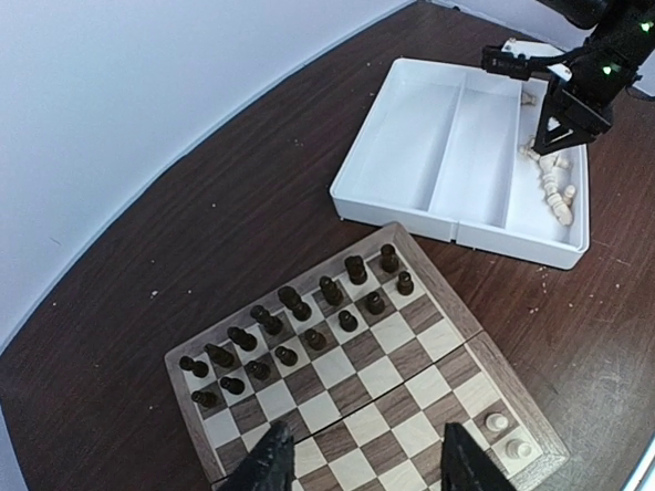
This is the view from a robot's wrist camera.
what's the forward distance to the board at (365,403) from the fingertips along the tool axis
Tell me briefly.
About 15.5 cm along the axis.
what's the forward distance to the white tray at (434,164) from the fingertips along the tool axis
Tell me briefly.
About 38.2 cm along the axis.
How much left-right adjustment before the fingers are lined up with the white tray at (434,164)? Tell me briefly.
Close to 8.0 cm to the right.
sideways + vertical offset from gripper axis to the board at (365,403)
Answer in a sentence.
Aligning the claw with the board at (365,403) in the gripper's frame takes 0.2 cm to the left and 15.7 cm down.
